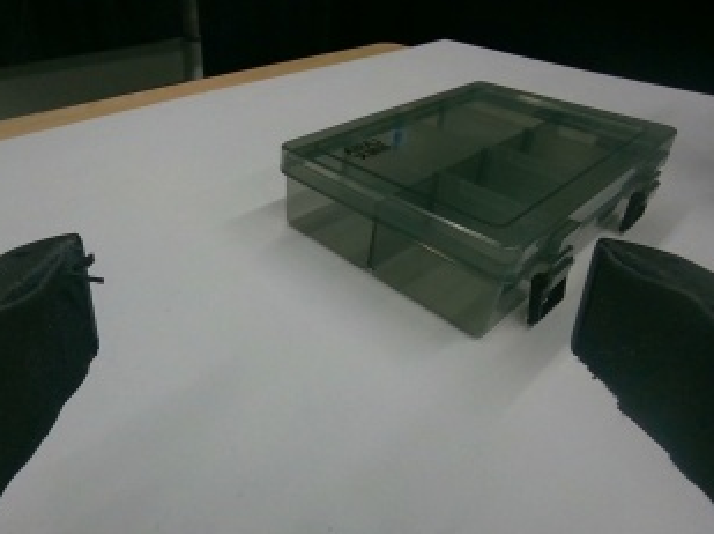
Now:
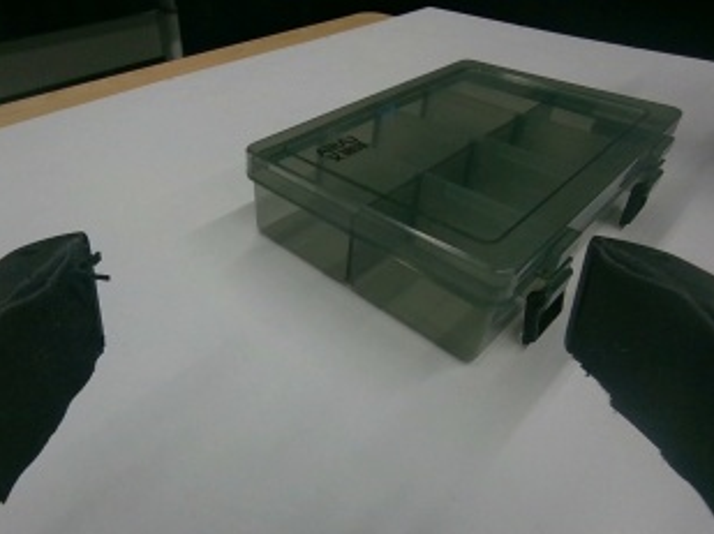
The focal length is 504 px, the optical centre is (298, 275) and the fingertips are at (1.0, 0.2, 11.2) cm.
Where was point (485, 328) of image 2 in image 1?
[493, 304]
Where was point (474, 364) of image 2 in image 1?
[483, 339]
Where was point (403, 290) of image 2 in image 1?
[421, 275]
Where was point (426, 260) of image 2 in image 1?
[443, 241]
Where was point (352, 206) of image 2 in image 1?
[378, 196]
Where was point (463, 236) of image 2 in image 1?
[475, 221]
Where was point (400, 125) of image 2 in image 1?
[420, 133]
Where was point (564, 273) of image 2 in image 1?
[566, 260]
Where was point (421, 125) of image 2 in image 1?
[438, 134]
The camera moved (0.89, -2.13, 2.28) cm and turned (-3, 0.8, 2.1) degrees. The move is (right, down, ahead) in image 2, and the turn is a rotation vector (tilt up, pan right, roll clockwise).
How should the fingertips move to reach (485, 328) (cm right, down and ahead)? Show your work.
In image 1: (493, 304)
Lens distortion: small
With the camera's turn undone = (493, 304) rotated by (3, -0.8, -2.1) degrees = (485, 271)
Disparity in y = 271 - 328 = -57 px
Pixels from centre = 271 - 275 = -4 px
Depth = (focal length * move down - pixels from centre * move ahead) / disparity = (504 * (-2.13) - (-4) * 2.28) / (-57) = (-1073.52 - (-9.12)) / (-57) = -1064.4 / (-57) = 18.7 cm
Right of the camera = (x - centre x) * depth / focal length = (485 - 298) * 18.7 / 504 = 6.9 cm
Down from the camera = (y - centre y) * depth / focal length = (328 - 275) * 18.7 / 504 = 2.0 cm
Offset = (right, down, depth) - fingertips = (6.9, 2.0, 18.7) - (1.0, 0.2, 11.2) = (5.9, 1.8, 7.5) cm
Is that point where the fingertips would close? no
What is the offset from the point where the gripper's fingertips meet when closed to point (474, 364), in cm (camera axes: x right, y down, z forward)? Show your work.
In image 1: (483, 339)
Lens distortion: small
With the camera's turn undone = (483, 339) rotated by (3, -0.8, -2.1) degrees = (476, 305)
Disparity in y = 305 - 364 = -59 px
Pixels from centre = 305 - 275 = 30 px
Depth = (focal length * move down - pixels from centre * move ahead) / disparity = (504 * (-2.13) - 30 * 2.28) / (-59) = (-1073.52 - 68.4) / (-59) = -1141.92 / (-59) = 19.4 cm
Right of the camera = (x - centre x) * depth / focal length = (474 - 298) * 19.4 / 504 = 6.8 cm
Down from the camera = (y - centre y) * depth / focal length = (364 - 275) * 19.4 / 504 = 3.4 cm
Offset = (right, down, depth) - fingertips = (6.8, 3.4, 19.4) - (1.0, 0.2, 11.2) = (5.8, 3.2, 8.2) cm
Is that point where the fingertips would close? no
